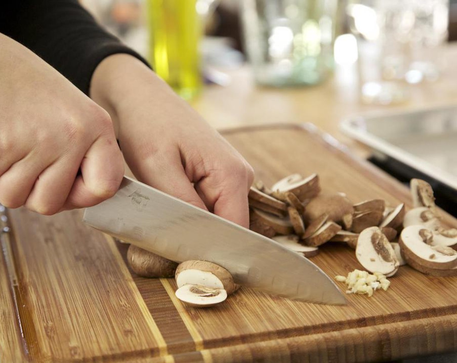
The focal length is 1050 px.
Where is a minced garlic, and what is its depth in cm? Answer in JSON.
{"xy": [364, 282], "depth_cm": 72.5}
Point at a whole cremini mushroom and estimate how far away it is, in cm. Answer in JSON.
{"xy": [149, 263], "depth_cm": 73.9}
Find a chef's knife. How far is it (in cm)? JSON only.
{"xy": [209, 242], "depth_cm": 72.5}
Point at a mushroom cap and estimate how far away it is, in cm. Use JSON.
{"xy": [204, 275], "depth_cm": 71.5}
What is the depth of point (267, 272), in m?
0.721
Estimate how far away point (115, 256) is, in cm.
78.7
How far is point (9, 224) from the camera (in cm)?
85.8
